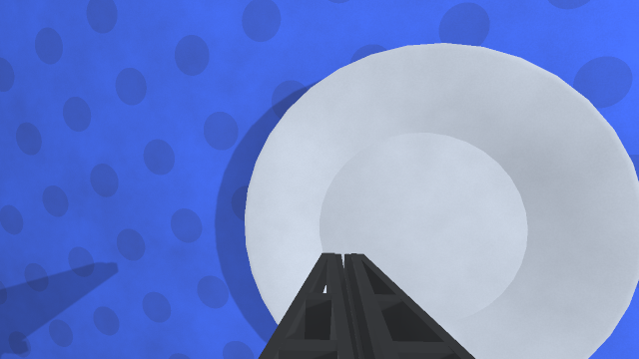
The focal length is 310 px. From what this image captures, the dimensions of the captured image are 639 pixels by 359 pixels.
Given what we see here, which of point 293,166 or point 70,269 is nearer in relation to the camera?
point 293,166

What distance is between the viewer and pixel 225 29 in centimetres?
21.6

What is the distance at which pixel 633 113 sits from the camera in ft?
0.57

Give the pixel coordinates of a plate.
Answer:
[455, 197]

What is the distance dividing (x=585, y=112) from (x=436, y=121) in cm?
7.2

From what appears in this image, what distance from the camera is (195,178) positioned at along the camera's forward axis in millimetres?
238

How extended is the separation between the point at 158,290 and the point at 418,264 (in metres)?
0.21

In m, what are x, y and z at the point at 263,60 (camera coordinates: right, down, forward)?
(-0.039, -0.082, 0.213)

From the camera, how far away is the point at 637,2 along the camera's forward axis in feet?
0.54

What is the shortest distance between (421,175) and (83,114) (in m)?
0.27

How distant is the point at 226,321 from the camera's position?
0.25 m

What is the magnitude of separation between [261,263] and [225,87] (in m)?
0.13

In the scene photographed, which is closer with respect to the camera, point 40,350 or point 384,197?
point 384,197

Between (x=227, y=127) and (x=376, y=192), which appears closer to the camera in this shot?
(x=376, y=192)

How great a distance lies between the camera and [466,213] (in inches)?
7.69

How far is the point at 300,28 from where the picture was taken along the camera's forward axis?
0.672 feet

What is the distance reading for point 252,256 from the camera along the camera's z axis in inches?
8.40

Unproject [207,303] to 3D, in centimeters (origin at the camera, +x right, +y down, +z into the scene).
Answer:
(-9.2, 10.1, 25.2)
